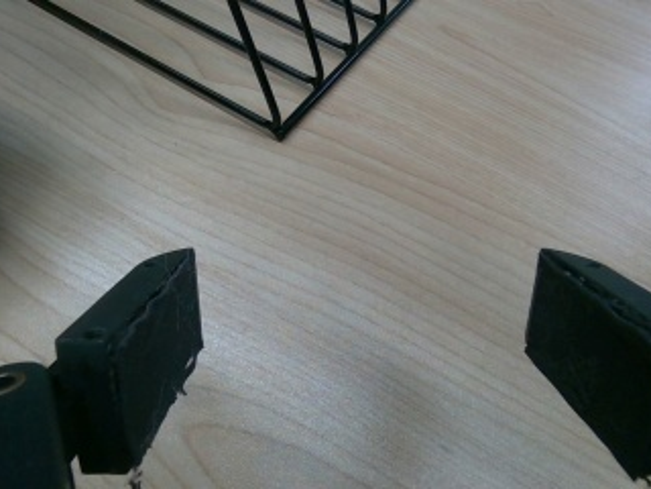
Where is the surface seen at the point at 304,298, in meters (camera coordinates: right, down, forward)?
(-0.007, 0.018, 0.147)

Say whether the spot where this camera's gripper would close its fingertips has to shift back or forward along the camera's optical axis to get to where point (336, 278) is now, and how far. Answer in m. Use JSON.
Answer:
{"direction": "forward", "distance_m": 0.040}

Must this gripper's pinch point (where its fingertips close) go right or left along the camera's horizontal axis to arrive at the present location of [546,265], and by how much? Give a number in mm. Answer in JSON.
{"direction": "right", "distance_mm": 36}

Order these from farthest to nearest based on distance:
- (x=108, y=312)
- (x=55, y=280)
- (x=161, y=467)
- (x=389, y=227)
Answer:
1. (x=389, y=227)
2. (x=55, y=280)
3. (x=161, y=467)
4. (x=108, y=312)

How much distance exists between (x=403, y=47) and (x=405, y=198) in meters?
0.09

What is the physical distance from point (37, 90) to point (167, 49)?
2.20 inches

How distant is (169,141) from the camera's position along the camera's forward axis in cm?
17.3

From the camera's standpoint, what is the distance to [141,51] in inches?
7.50

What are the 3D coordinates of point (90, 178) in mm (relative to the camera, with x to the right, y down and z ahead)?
(-85, -24, 160)

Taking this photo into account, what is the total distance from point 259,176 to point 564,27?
0.665 feet

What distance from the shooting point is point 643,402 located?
6.6cm

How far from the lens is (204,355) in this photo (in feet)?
0.44

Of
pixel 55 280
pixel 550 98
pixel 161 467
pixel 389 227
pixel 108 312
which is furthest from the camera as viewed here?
pixel 550 98

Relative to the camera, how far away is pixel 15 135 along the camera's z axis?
0.542 ft

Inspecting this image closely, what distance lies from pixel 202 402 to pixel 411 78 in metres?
0.17

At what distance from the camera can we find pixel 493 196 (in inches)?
7.05

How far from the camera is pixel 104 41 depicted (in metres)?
0.20

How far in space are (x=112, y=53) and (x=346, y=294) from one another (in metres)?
0.15

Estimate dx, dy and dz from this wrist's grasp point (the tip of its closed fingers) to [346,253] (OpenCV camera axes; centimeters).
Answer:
(-0.2, -0.3, 4.5)

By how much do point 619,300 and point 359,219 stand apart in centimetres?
10.1

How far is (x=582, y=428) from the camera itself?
0.14 m

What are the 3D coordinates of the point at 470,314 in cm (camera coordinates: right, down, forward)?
(5.0, 2.4, 15.2)

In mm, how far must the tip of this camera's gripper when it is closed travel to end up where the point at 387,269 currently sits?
46

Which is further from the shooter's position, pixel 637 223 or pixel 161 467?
pixel 637 223

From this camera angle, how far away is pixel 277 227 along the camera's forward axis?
15.9 centimetres

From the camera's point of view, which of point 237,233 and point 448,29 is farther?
point 448,29

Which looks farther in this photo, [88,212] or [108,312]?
[88,212]
